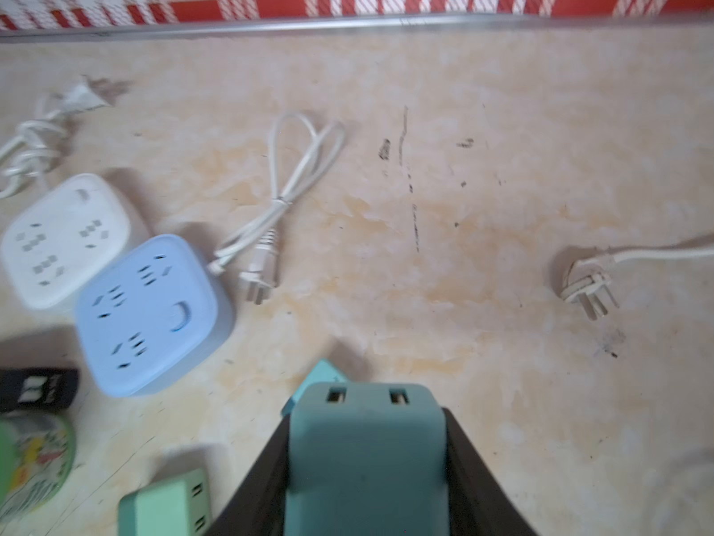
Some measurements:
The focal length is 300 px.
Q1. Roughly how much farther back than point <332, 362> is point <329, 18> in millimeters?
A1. Estimated 142 millimetres.

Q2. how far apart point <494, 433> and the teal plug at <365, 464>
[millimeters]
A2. My estimate is 175 millimetres.

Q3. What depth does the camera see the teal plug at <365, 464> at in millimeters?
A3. 74 millimetres.

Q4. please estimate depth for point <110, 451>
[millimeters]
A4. I'd say 229 millimetres.

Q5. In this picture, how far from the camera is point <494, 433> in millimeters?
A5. That's 209 millimetres.

